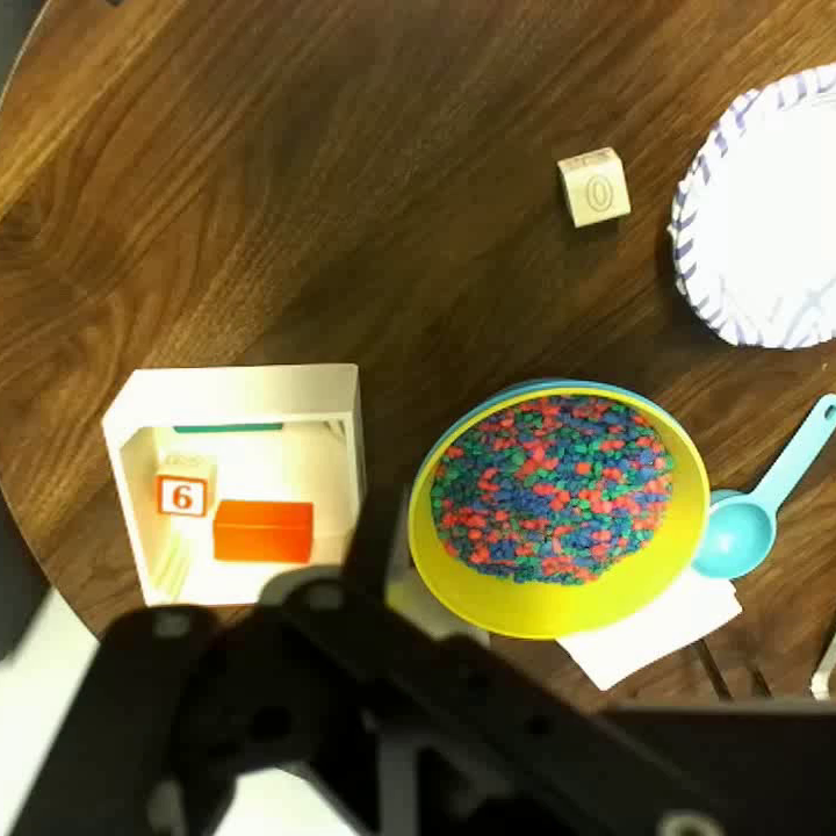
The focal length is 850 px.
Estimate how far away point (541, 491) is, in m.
0.51
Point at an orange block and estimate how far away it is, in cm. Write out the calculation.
Location: (261, 532)
Edges: (212, 530), (312, 534)
Span in pixels = √((312 − 212)² + (534 − 530)²) = 100 px
Physical span ≈ 6.1 cm
Distance = focal length × physical span / span in pixels = 850 × 6.1 / 100 = 51.9 cm
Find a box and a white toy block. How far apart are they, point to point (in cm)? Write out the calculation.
Box: pixel (236, 393), depth ≈ 48.4 cm
White toy block: pixel (595, 188), depth ≈ 44.5 cm
Gap in the image plane ≈ 22.4 cm
Depth gap = 48.4 − 44.5 = 3.9 cm
Total distance = √(gap in the image plane² + depth gap²) = √(22.4² + 3.9²) = 22.7 cm
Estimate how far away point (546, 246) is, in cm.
48.8
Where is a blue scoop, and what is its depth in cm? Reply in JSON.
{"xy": [742, 535], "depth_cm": 58.3}
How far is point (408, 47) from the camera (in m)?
0.43
